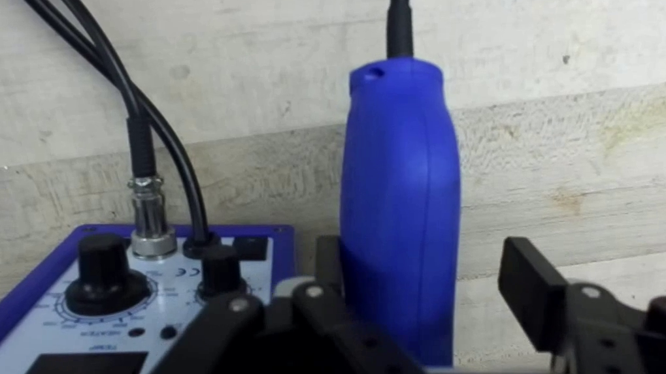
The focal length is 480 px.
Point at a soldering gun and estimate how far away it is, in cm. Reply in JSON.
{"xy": [400, 168], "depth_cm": 14.0}
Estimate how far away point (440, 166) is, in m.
0.14
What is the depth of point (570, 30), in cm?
21.7
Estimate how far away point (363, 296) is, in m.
0.15
